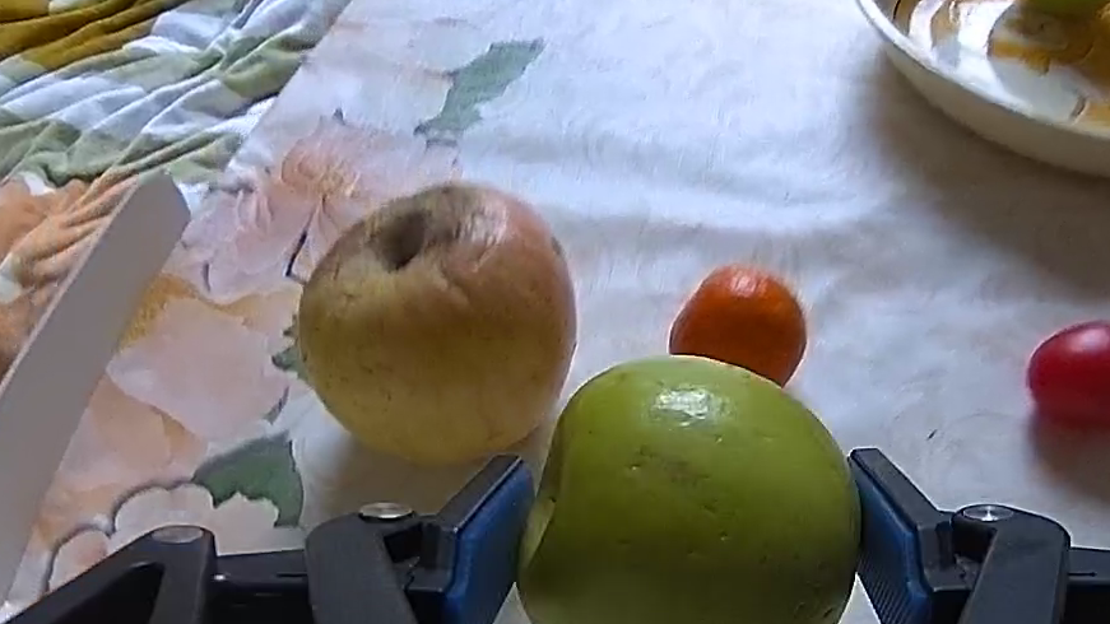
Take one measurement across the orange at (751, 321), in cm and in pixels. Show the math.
True size: about 3.1 cm
Edges: (685, 302), (805, 337)
Size in pixels = sqrt((805 - 685)^2 + (337 - 302)^2) = 125 px
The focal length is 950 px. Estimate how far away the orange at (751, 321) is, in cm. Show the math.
Depth = focal length * true size / size in pixels = 950 * 3.1 / 125 = 23.6 cm
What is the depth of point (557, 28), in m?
0.390
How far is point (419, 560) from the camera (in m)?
0.101
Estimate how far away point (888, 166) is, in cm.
31.9
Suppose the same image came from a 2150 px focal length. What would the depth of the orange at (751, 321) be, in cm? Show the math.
Depth = focal length * true size / size in pixels = 2150 * 3.1 / 125 = 53.3 cm
